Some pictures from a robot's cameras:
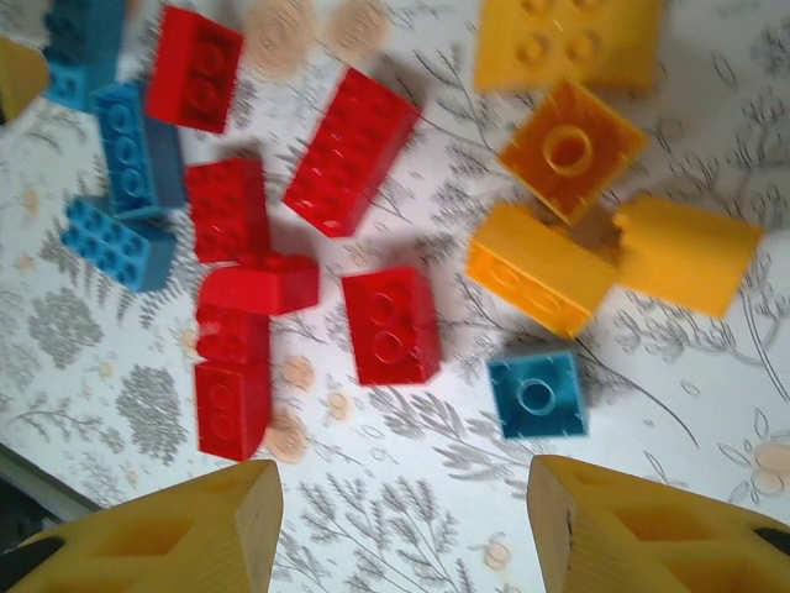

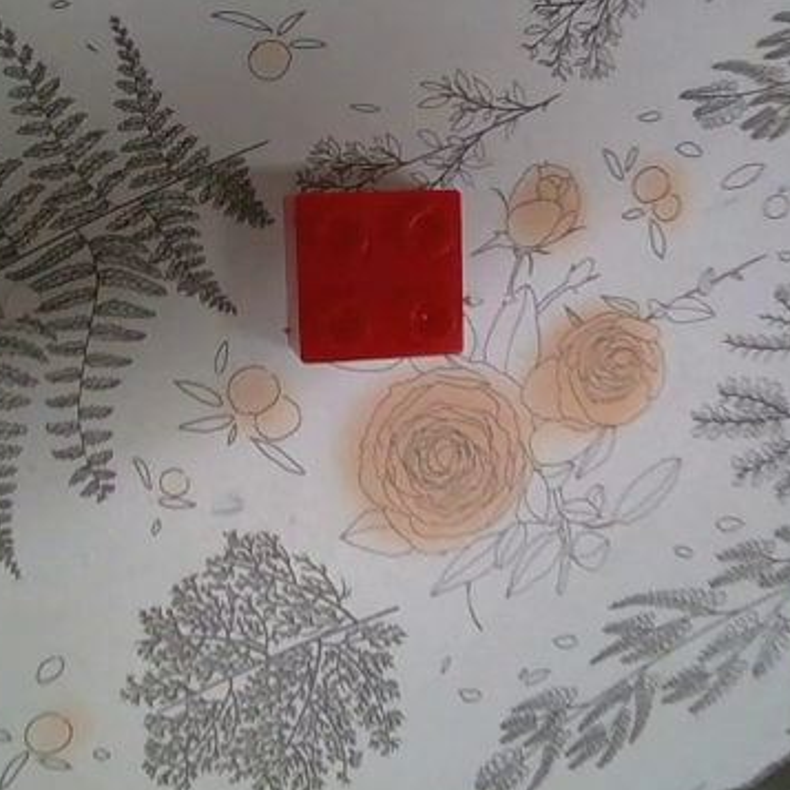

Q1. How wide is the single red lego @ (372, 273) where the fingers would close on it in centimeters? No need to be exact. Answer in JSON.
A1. {"estimate_cm": 3}

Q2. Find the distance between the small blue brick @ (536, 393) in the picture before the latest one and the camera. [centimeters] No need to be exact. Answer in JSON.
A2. {"estimate_cm": 18}

